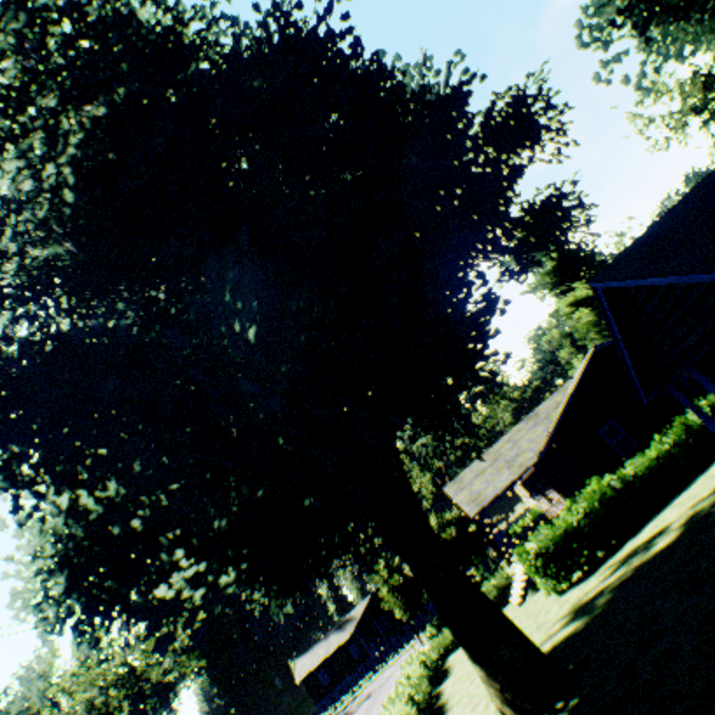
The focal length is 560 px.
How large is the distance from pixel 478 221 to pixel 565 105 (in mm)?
5091

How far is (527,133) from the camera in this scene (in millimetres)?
20493

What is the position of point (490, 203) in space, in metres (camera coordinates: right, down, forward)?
(5.18, -6.13, 21.41)

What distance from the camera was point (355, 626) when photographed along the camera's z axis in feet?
242

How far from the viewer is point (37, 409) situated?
9.57 m

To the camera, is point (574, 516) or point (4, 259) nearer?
point (4, 259)

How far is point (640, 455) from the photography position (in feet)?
86.4

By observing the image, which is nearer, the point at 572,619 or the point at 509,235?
the point at 572,619

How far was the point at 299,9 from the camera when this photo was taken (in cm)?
1600

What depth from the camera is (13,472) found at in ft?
38.8

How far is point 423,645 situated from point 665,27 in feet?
152

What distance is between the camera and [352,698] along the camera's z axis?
5920 cm

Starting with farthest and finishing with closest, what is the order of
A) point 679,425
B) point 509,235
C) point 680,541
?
1. point 679,425
2. point 509,235
3. point 680,541

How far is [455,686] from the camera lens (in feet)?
84.8

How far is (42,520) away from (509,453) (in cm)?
2500

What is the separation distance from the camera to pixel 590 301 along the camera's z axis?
42.8 metres

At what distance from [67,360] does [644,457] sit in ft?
80.5

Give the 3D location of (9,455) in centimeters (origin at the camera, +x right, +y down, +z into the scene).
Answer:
(-785, 211, 1277)

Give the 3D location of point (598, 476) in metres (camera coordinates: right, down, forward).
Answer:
(11.83, 5.57, 28.95)

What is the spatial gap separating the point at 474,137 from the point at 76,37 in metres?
17.9

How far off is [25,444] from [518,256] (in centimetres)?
1926

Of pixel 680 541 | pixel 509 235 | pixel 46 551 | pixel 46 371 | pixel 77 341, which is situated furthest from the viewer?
pixel 509 235

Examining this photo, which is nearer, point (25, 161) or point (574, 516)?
point (25, 161)
